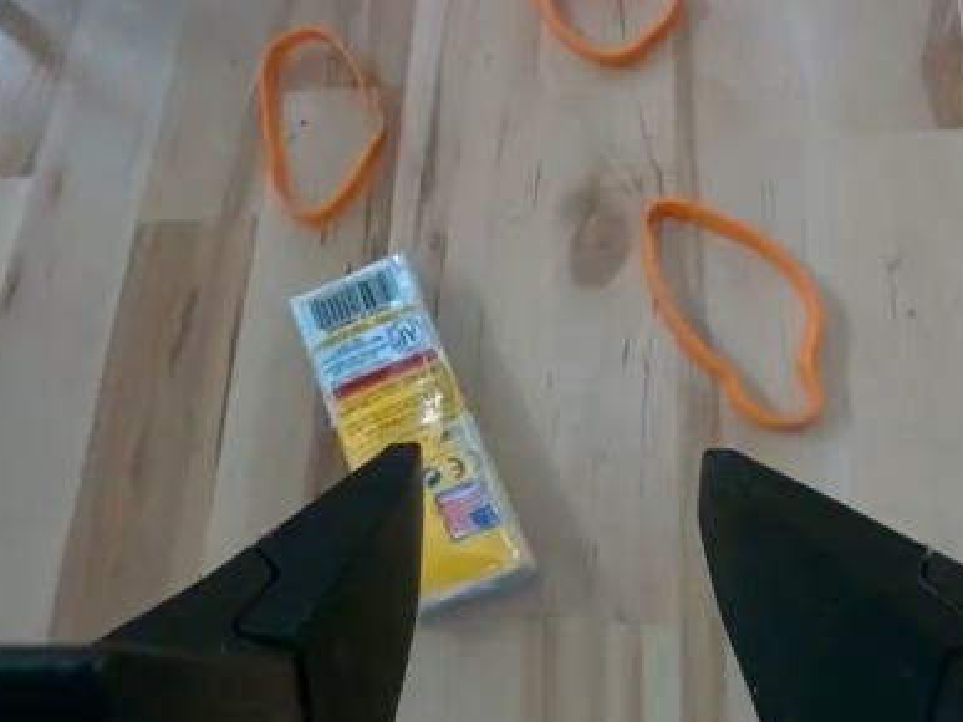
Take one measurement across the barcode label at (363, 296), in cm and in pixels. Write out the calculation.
True size ≈ 2.5 cm
Endpoints: (315, 318), (394, 282)
Size in pixels = √((394 - 315)² + (318 - 282)²) = 87 px
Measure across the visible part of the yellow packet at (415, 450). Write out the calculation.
True size ≈ 9.6 cm
Endpoints: (343, 278), (476, 595)
Size in pixels = √((476 - 343)² + (595 - 278)²) = 344 px
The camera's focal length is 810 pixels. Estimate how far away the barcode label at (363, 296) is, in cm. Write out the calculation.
Depth = focal length × true size / size in pixels = 810 × 2.5 / 87 = 23.3 cm
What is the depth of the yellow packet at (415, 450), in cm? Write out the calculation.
Depth = focal length × true size / size in pixels = 810 × 9.6 / 344 = 22.6 cm
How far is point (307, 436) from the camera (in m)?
0.235
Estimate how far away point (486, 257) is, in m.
0.246
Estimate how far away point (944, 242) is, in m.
0.227
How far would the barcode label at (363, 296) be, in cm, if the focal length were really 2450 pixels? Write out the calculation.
Depth = focal length × true size / size in pixels = 2450 × 2.5 / 87 = 70.4 cm
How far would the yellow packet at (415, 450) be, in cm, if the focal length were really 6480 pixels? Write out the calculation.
Depth = focal length × true size / size in pixels = 6480 × 9.6 / 344 = 180.8 cm
